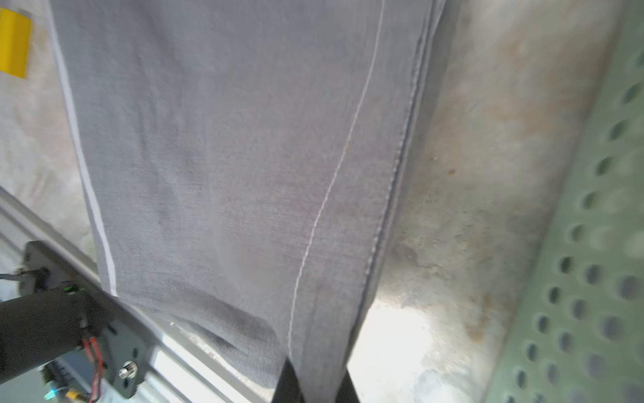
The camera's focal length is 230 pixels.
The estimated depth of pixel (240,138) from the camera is 11.7 cm.
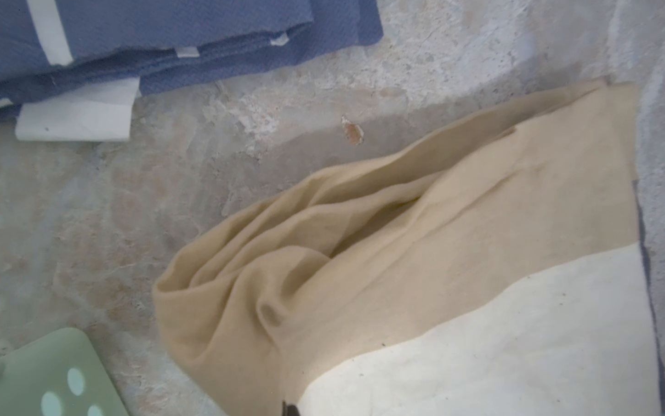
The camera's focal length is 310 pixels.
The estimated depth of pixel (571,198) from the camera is 14.3 cm.
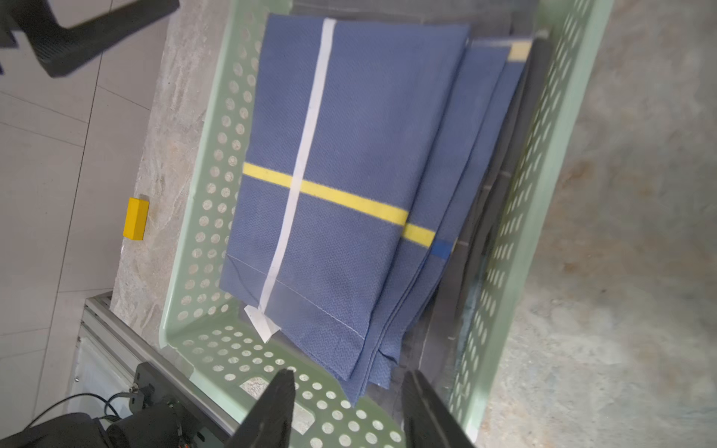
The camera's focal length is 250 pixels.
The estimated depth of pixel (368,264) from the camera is 17.5 cm.
